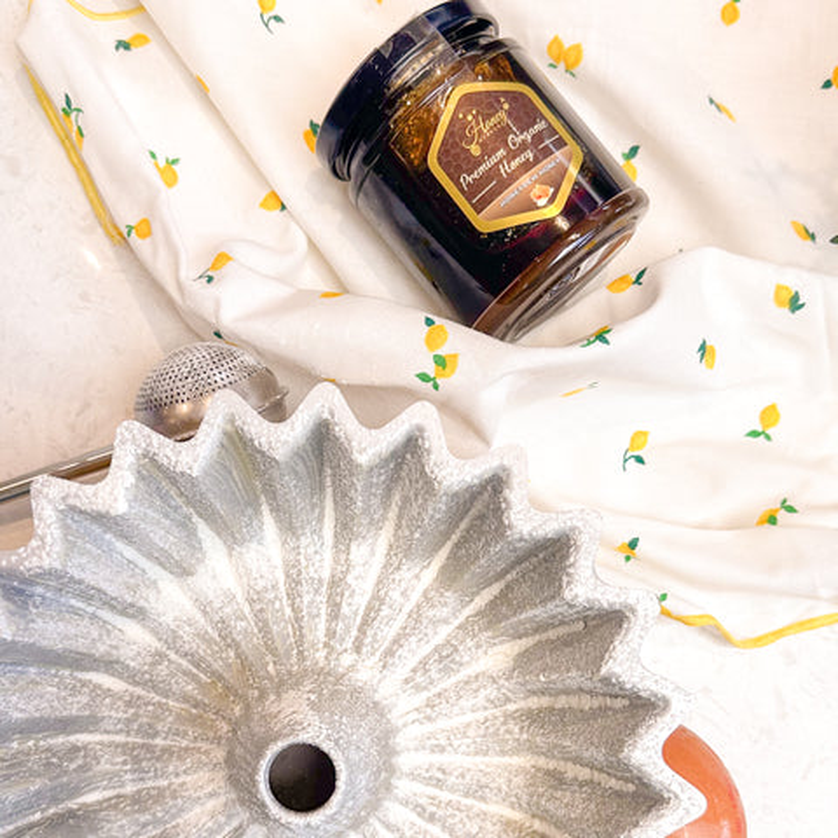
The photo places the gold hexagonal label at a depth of 50.7 centimeters.
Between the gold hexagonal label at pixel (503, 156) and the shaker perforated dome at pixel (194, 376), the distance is 14.2 centimeters.
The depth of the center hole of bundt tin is 41.9 centimeters.
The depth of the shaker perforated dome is 51.2 centimeters.
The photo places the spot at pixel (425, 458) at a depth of 44.0 centimeters.
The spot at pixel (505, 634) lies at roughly 45.6 centimeters from the camera.
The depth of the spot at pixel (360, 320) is 54.7 centimeters.
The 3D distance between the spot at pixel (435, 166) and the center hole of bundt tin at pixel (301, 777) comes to 22.9 centimeters.
